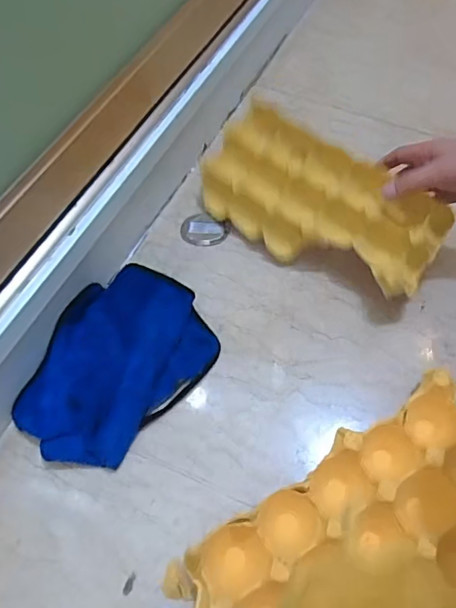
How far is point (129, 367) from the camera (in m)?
0.460
